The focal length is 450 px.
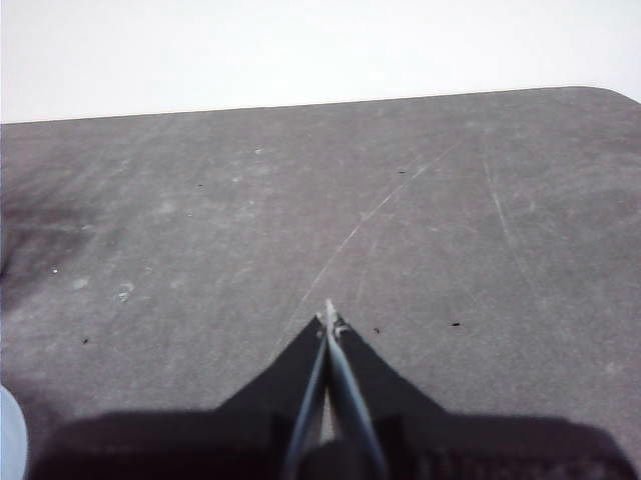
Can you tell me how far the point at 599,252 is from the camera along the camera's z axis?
0.352m

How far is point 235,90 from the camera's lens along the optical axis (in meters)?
0.717

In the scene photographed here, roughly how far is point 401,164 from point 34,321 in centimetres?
37.5

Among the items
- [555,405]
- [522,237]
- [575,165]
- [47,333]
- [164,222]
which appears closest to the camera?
[555,405]

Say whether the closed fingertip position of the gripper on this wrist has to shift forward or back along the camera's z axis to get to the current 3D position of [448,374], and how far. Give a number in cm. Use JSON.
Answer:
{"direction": "forward", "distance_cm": 12.8}

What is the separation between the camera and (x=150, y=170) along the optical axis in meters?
0.536

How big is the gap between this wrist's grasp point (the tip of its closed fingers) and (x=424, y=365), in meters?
0.155

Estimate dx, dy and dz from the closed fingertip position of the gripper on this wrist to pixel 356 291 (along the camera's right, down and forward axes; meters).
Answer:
(0.020, 0.013, 0.196)

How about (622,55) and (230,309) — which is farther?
(622,55)

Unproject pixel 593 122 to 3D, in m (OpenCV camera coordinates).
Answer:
(0.342, -0.151, 0.586)

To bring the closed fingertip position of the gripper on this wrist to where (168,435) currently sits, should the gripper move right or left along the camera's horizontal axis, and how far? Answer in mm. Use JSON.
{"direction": "left", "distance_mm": 19}

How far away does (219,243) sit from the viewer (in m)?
0.393

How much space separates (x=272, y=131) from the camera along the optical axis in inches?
24.84

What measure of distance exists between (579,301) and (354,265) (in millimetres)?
158

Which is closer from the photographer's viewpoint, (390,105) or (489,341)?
(489,341)

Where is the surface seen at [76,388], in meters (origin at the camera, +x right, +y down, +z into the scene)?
(-0.149, 0.089, 0.269)

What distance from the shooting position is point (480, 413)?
0.787 ft

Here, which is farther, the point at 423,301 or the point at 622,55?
the point at 622,55

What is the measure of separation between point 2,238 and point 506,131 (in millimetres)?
547

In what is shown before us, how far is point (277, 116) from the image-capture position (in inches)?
26.91

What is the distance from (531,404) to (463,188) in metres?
0.255

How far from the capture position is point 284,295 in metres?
0.330

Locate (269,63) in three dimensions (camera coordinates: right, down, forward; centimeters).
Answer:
(-9.0, -27.0, 69.7)

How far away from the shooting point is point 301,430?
8.4cm

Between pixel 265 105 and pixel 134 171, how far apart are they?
0.886 feet

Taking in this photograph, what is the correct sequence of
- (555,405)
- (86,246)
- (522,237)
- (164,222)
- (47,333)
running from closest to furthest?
(555,405) → (47,333) → (522,237) → (86,246) → (164,222)

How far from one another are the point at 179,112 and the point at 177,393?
22.39 inches
